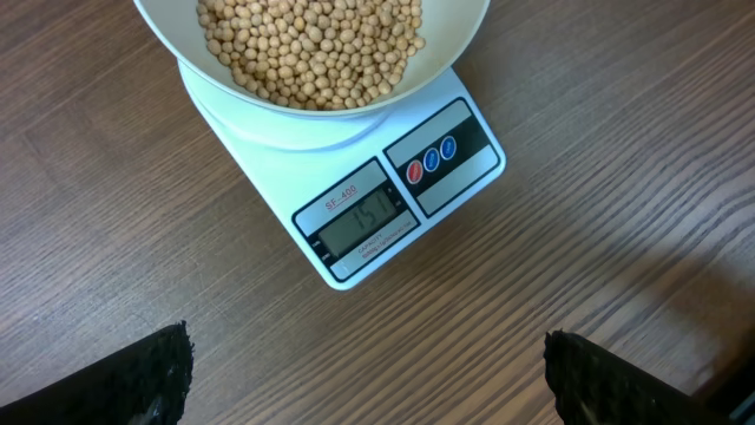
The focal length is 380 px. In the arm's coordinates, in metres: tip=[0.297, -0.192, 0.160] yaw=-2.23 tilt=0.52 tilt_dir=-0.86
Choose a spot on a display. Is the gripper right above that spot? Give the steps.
Display: pixel (371, 213)
Going straight down, the gripper lands at: (349, 276)
Gap right in the picture ≈ 0.014 m
Gap up in the picture ≈ 0.042 m
Picture right, in the arm's axes = (cos(yaw), sin(yaw)) = (cos(-2.23), sin(-2.23)) = (-0.612, -0.790)
Picture up, in the arm's axes = (-sin(yaw), cos(yaw)) = (0.790, -0.612)
Move = gap right * picture right + gap up * picture up = 0.014 * (-0.612, -0.790) + 0.042 * (0.790, -0.612) = (0.025, -0.037) m
Goal = tip + move = (0.297, -0.192) + (0.025, -0.037) = (0.322, -0.229) m
Distance to move = sqrt(0.025^2 + (-0.037)^2) = 0.045 m
Lined up (within 0.02 m)? 0.045 >= 0.02, so no
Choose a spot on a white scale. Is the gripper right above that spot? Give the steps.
White scale: pixel (360, 193)
Going straight down, the gripper lands at: (349, 276)
Gap right in the picture ≈ 0.007 m
Gap up in the picture ≈ 0.055 m
Picture right, in the arm's axes = (cos(yaw), sin(yaw)) = (cos(-2.23), sin(-2.23)) = (-0.612, -0.790)
Picture up, in the arm's axes = (-sin(yaw), cos(yaw)) = (0.790, -0.612)
Move = gap right * picture right + gap up * picture up = 0.007 * (-0.612, -0.790) + 0.055 * (0.790, -0.612) = (0.039, -0.039) m
Goal = tip + move = (0.297, -0.192) + (0.039, -0.039) = (0.336, -0.231) m
Distance to move = sqrt(0.039^2 + (-0.039)^2) = 0.055 m
Lined up (within 0.02 m)? 0.055 >= 0.02, so no
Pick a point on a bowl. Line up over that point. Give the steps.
Bowl: pixel (452, 17)
Going straight down, the gripper lands at: (349, 276)
Gap right in the picture ≈ 0.052 m
Gap up in the picture ≈ 0.148 m
Picture right, in the arm's axes = (cos(yaw), sin(yaw)) = (cos(-2.23), sin(-2.23)) = (-0.612, -0.790)
Picture up, in the arm's axes = (-sin(yaw), cos(yaw)) = (0.790, -0.612)
Move = gap right * picture right + gap up * picture up = 0.052 * (-0.612, -0.790) + 0.148 * (0.790, -0.612) = (0.085, -0.132) m
Goal = tip + move = (0.297, -0.192) + (0.085, -0.132) = (0.382, -0.324) m
Distance to move = sqrt(0.085^2 + (-0.132)^2) = 0.157 m
Lined up to begin with (within 0.02 m)? 0.157 >= 0.02, so no
